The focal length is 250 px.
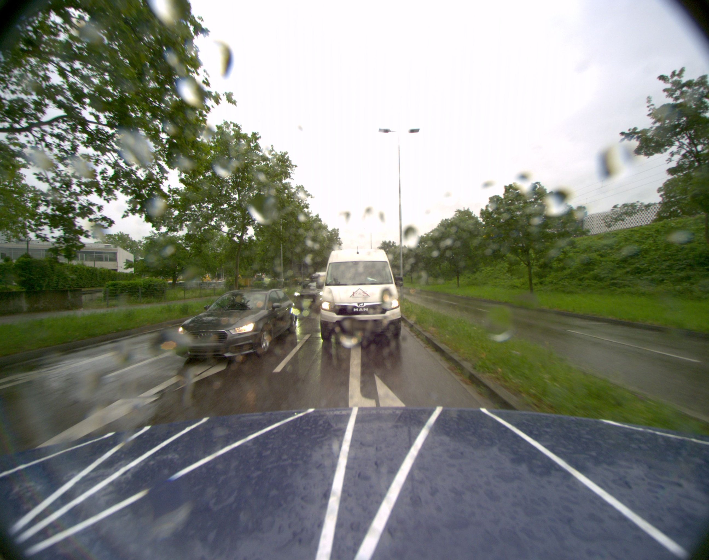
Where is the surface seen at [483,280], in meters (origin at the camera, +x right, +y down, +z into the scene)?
(17.64, -0.32, 34.32)

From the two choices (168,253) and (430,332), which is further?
(168,253)

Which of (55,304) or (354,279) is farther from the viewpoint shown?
(55,304)

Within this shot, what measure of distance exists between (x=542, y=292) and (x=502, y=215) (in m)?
6.90

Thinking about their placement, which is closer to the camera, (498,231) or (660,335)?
(660,335)

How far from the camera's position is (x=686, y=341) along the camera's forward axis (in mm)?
7139

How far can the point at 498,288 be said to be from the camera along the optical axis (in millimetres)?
27302

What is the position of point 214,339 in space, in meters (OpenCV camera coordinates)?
(-2.59, 1.04, 4.55)

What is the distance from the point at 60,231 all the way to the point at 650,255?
33.5 metres

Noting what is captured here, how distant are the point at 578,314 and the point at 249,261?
22266 mm

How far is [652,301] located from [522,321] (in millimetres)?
9179

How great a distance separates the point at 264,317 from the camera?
5.53 m

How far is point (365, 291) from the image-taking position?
6.48 meters

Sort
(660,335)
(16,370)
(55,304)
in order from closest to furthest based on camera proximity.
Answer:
(16,370) < (660,335) < (55,304)

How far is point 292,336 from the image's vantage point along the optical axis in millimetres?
7650

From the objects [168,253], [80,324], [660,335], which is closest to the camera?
[660,335]

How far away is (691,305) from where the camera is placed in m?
10.6

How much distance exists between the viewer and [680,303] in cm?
1190

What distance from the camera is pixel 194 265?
34378 mm

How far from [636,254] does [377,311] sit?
24297 mm

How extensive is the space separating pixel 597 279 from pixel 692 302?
817cm

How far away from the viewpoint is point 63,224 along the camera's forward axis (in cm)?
849

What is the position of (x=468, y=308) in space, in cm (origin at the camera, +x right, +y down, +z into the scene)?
(654, 146, 1446)
